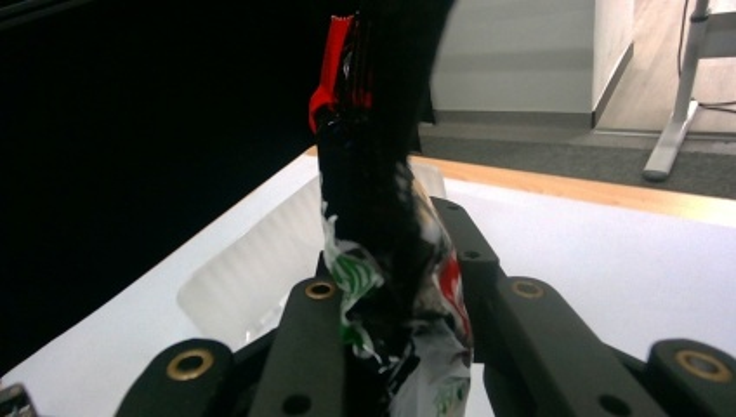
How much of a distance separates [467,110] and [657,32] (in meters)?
1.181

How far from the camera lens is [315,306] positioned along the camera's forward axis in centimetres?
7.0

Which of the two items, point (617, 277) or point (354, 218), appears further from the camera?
point (617, 277)

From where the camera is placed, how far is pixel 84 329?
46.6 cm

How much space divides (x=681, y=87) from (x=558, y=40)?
1.488ft

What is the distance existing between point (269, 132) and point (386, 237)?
1.436 meters

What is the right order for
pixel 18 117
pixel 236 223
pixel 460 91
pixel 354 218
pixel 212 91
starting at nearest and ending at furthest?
pixel 354 218 → pixel 236 223 → pixel 18 117 → pixel 212 91 → pixel 460 91

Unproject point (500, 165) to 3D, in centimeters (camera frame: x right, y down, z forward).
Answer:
(55.2, -17.4, 156.0)

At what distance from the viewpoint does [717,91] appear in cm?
148.5

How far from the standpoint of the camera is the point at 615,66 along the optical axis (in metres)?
1.712

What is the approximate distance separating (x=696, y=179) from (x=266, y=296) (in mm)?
1434

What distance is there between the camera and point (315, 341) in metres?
0.061

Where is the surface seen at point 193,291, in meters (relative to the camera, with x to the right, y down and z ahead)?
(-0.153, 0.073, 0.330)

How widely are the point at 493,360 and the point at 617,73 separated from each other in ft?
6.951

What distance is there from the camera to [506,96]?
5.653ft

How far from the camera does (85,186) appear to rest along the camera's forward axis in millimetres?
1010

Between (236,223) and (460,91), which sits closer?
(236,223)

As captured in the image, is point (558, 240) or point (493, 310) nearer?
point (493, 310)

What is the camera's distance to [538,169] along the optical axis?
4.839 ft

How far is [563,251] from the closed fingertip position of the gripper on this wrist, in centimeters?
29.3

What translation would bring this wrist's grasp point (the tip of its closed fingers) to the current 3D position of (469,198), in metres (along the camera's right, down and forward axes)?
(0.111, -0.017, 0.330)

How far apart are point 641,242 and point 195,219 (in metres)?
1.244

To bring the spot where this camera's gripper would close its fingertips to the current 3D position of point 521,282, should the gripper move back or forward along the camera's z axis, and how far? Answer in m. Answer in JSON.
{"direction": "back", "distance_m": 0.038}

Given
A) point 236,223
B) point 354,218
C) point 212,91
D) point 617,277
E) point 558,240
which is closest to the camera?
point 354,218

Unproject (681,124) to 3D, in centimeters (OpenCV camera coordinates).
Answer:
(114.3, -30.5, 136.4)

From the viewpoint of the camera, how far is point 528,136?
1.663 m

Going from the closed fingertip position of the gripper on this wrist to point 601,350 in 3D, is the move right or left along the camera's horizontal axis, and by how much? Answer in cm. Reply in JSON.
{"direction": "right", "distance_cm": 2.7}
